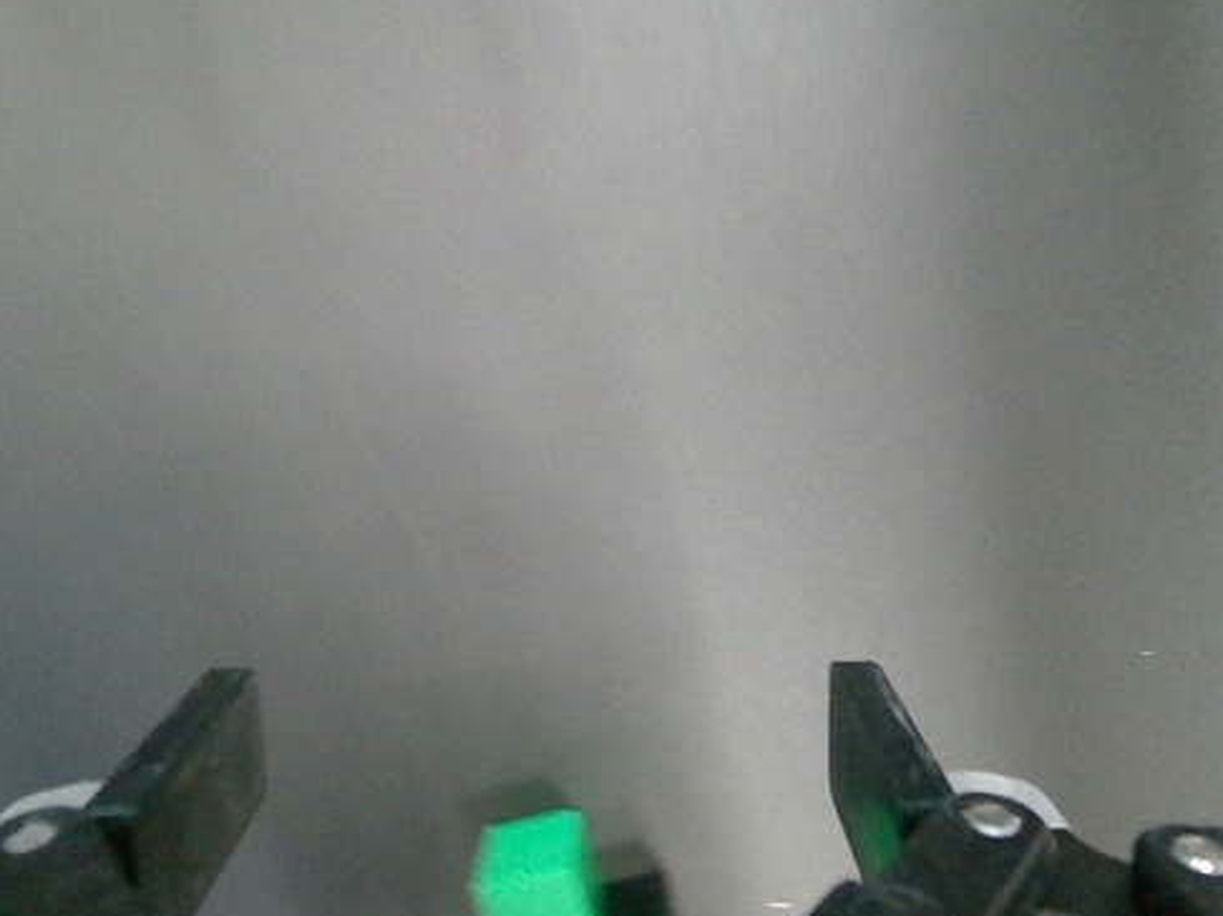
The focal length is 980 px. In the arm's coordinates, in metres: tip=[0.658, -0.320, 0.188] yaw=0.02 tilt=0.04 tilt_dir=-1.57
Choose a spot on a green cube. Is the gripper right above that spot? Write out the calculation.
Green cube: pixel (537, 889)
Where the gripper would land: (582, 461)
Error right in the image ≈ -0.017 m
Error up in the image ≈ -0.141 m
Image right, in the arm's axes = (cos(yaw), sin(yaw)) = (cos(0.02), sin(0.02)) = (1.000, 0.020)
Image up, in the arm's axes = (-sin(yaw), cos(yaw)) = (-0.020, 1.000)
Move = error right · image right + error up · image up = -0.017 · (1.000, 0.020) + (-0.141) · (-0.020, 1.000) = (-0.014, -0.141) m
Goal = tip + move = (0.658, -0.320) + (-0.014, -0.141) = (0.644, -0.461) m
Length of the move = √((-0.014)² + (-0.141)²) = 0.142 m
Lined up (within 0.02 m)? 0.142 ≥ 0.02, so no
